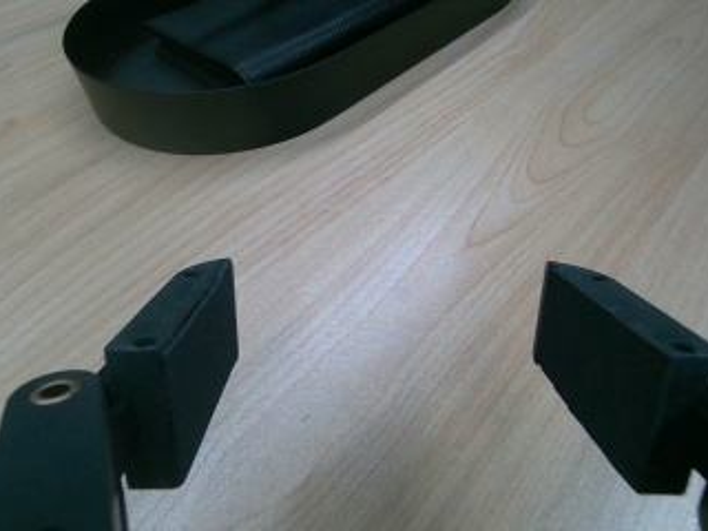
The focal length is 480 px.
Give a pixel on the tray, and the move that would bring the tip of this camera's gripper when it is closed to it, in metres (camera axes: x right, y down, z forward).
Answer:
(204, 111), offset (-0.069, -0.070, 0.083)

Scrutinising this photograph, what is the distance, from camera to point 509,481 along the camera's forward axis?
4.87 inches

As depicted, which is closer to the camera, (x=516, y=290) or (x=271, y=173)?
(x=516, y=290)

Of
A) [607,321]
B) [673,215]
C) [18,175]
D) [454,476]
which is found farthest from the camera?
[18,175]

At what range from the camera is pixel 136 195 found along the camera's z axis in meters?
0.196

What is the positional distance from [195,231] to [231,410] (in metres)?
0.076

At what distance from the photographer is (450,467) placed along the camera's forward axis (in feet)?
0.413

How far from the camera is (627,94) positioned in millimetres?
233

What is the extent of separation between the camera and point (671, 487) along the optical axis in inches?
2.82

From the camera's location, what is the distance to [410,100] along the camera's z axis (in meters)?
0.235

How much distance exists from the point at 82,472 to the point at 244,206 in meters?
0.149

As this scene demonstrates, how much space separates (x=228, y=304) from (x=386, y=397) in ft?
0.206

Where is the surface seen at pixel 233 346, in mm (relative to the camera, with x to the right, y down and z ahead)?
(-25, 17, 98)

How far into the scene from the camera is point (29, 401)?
61 millimetres

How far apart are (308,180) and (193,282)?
11.9cm

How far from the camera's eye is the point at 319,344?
150mm

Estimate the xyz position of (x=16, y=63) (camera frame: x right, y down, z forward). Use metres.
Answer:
(-0.197, -0.118, 0.271)

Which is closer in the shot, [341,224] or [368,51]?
[341,224]
